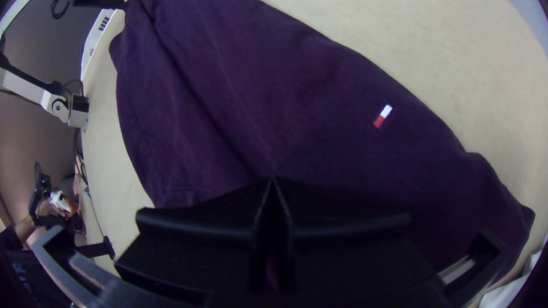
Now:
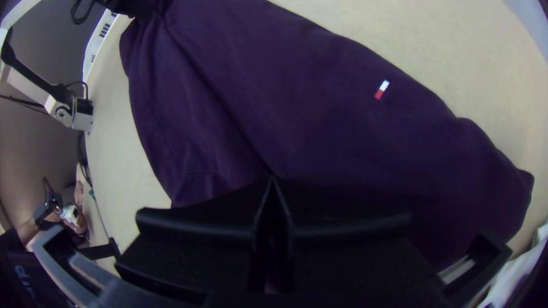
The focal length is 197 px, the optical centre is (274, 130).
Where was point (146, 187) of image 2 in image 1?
[137, 192]
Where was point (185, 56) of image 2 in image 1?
[173, 59]
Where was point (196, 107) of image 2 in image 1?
[181, 118]
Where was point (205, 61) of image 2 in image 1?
[192, 67]
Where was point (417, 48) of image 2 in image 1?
[427, 61]
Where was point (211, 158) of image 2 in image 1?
[194, 174]
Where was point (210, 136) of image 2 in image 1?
[193, 151]
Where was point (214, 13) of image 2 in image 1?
[203, 13]
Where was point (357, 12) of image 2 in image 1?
[360, 15]
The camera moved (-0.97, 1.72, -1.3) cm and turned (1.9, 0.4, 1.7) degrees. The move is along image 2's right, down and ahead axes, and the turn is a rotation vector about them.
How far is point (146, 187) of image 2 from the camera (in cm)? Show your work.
In image 1: (137, 192)
Lens distortion: too large to triangulate
Estimated depth ≈ 20.2 cm
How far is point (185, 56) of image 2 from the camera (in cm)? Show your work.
In image 1: (173, 59)
Lens distortion: too large to triangulate
Estimated depth ≈ 18.4 cm
